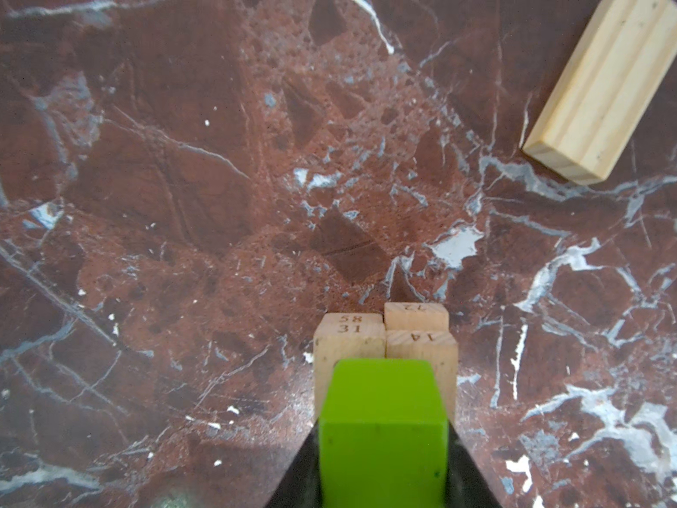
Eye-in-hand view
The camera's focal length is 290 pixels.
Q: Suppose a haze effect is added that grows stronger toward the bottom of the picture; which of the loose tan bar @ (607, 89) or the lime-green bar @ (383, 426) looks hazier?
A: The lime-green bar
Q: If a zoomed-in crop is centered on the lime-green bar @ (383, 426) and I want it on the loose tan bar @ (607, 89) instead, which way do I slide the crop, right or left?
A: Right
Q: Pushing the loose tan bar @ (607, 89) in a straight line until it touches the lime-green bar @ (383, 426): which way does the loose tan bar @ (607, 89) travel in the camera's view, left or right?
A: Left
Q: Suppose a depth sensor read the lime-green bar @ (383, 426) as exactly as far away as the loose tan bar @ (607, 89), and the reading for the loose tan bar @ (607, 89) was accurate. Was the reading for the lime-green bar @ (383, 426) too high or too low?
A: Too high
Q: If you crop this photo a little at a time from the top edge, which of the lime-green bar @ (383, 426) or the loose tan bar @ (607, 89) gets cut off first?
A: The loose tan bar
